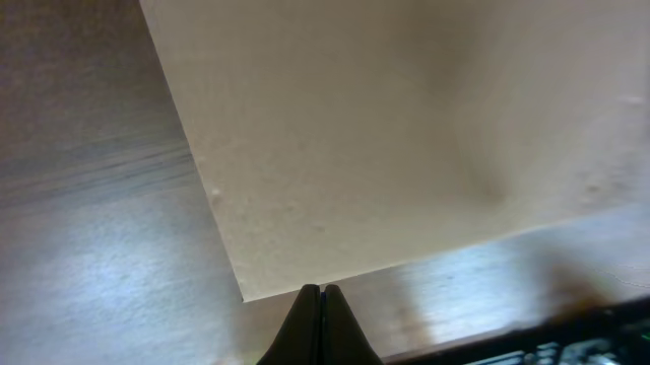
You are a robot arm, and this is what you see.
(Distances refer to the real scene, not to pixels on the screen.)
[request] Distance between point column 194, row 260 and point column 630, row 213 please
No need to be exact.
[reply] 17 inches
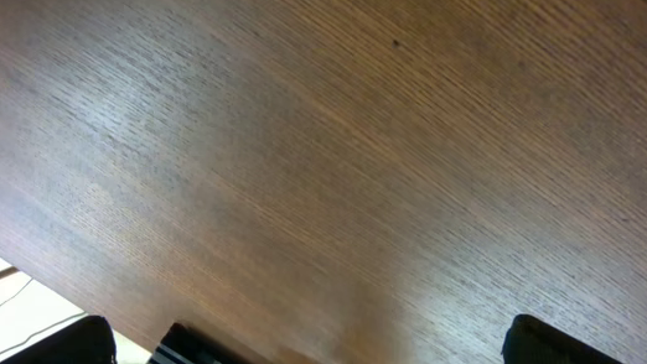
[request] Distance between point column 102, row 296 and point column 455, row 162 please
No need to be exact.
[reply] 11 inches
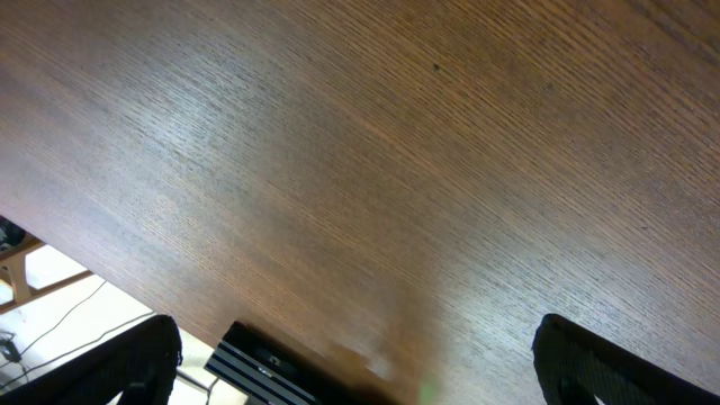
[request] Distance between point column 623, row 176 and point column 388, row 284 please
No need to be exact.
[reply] 6 inches
